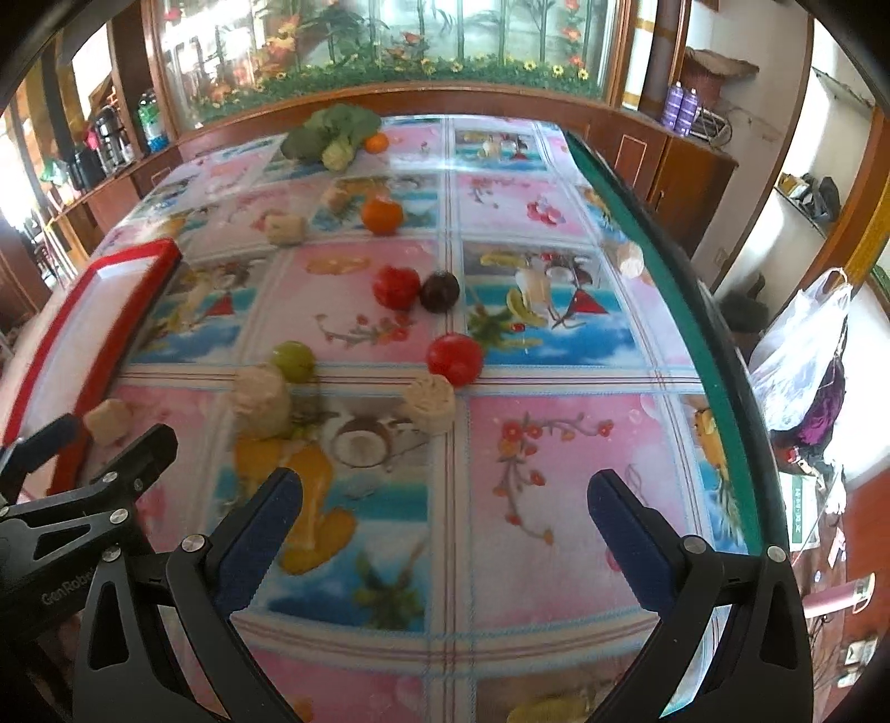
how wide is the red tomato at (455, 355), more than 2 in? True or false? false
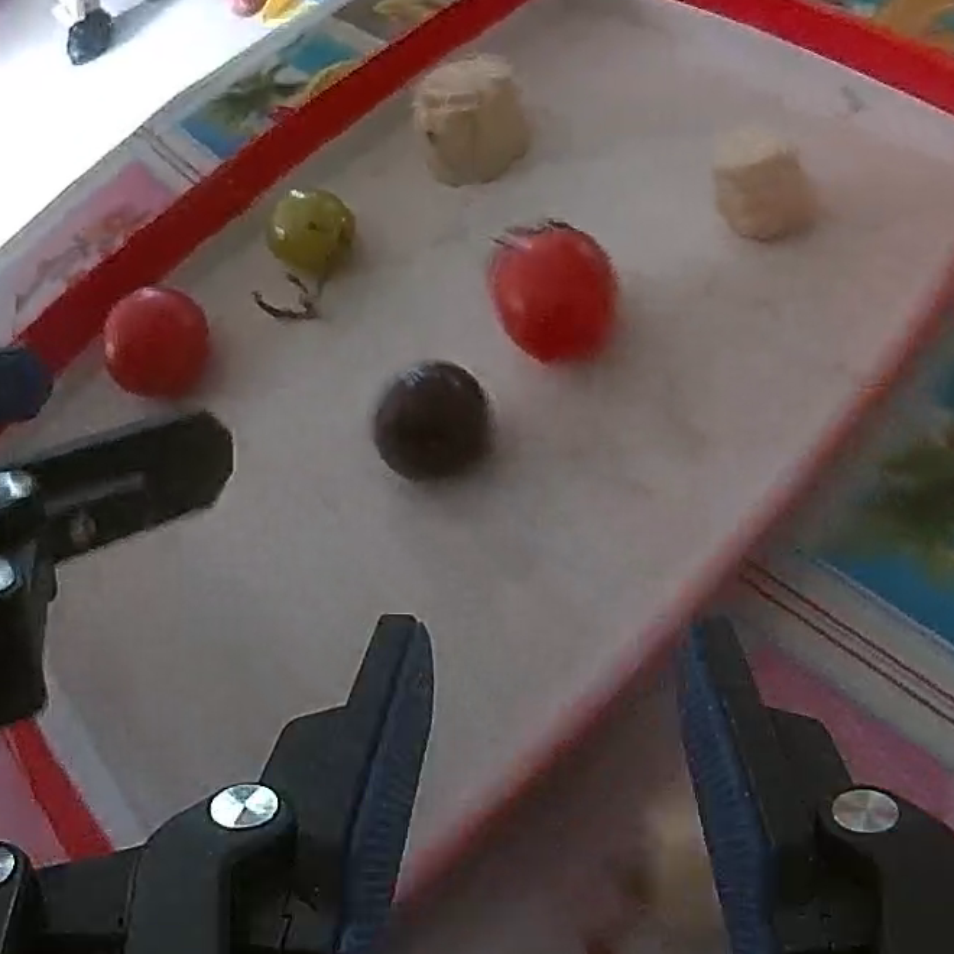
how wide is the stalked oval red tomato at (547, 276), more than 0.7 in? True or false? true
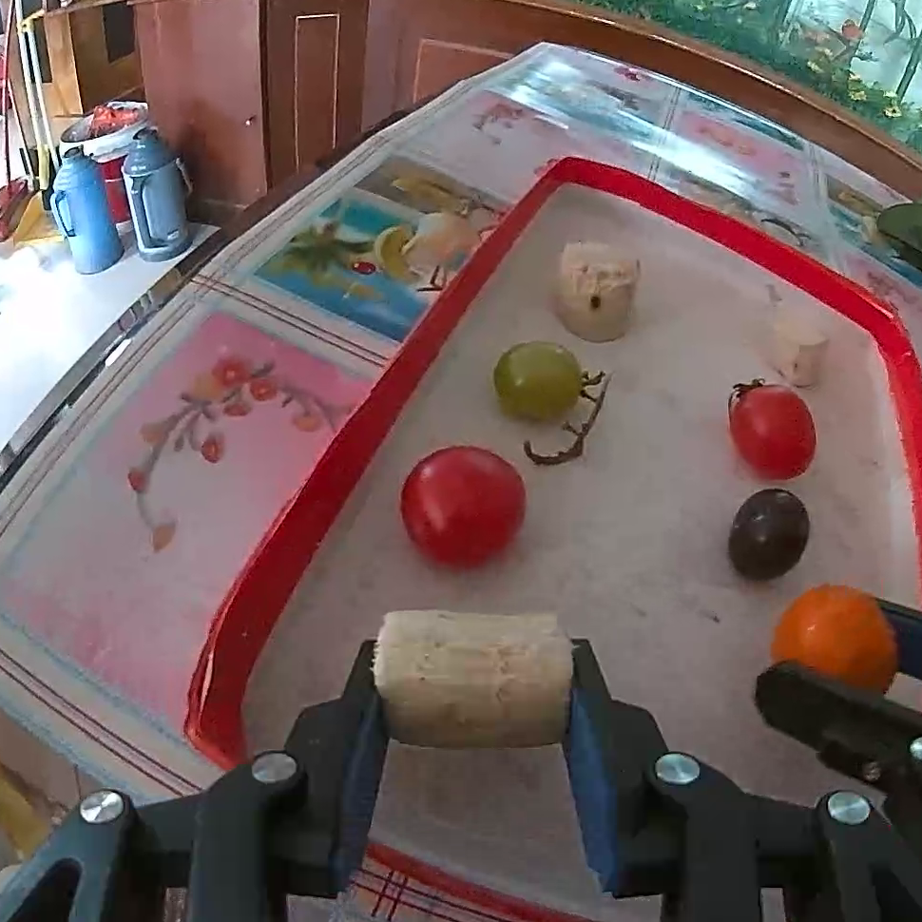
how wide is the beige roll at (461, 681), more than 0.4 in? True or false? true
